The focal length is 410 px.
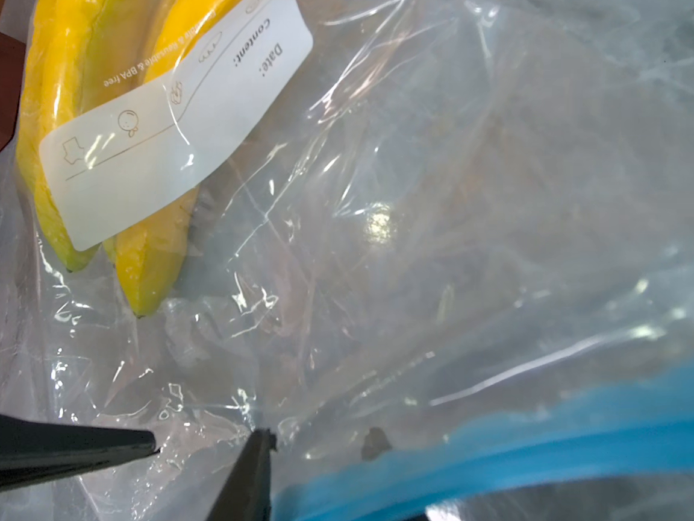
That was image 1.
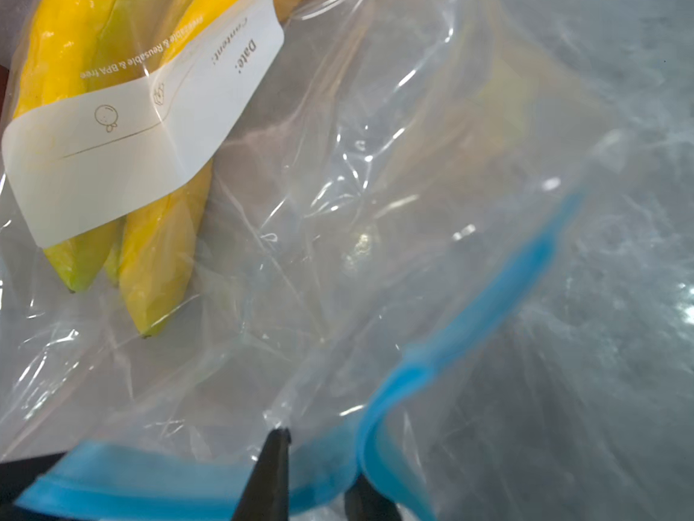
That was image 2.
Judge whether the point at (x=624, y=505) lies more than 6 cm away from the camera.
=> yes
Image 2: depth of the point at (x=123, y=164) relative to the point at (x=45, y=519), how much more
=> 7.6 cm
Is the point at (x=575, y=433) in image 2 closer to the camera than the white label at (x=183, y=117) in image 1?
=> yes
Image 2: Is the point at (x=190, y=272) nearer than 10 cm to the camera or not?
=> no
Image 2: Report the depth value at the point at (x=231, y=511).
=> 7.2 cm
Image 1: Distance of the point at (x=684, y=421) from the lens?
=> 10.4 cm
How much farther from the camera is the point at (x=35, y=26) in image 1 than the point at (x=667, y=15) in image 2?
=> 5.6 cm
